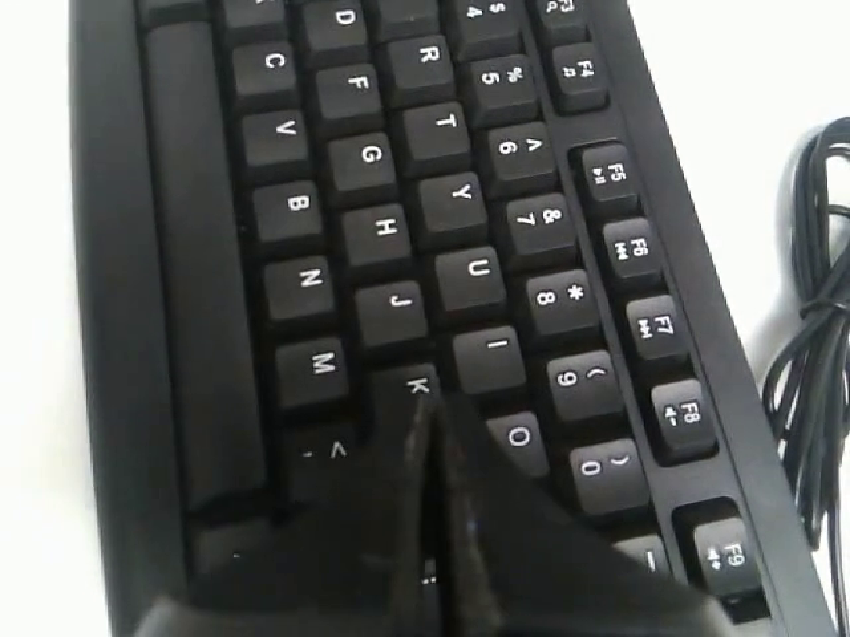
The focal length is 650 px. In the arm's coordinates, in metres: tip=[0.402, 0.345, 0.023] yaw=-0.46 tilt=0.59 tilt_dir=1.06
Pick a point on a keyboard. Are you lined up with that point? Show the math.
Keyboard: at (357, 159)
Spot straight below the gripper: (426, 471)
Offset right in the picture ~ -0.018 m
Offset up in the picture ~ 0.072 m
Picture right, in the arm's axes = (cos(yaw), sin(yaw)) = (cos(-0.46), sin(-0.46)) = (0.896, -0.444)
Picture up, in the arm's axes = (-sin(yaw), cos(yaw)) = (0.444, 0.896)
Move = offset right * picture right + offset up * picture up = -0.018 * (0.896, -0.444) + 0.072 * (0.444, 0.896) = (0.016, 0.073) m
Goal = tip + move = (0.402, 0.345) + (0.016, 0.073) = (0.418, 0.418) m
Length of the move = sqrt(0.016**2 + 0.073**2) = 0.075 m
Lined up (within 0.02 m)? 0.075 >= 0.02, so no
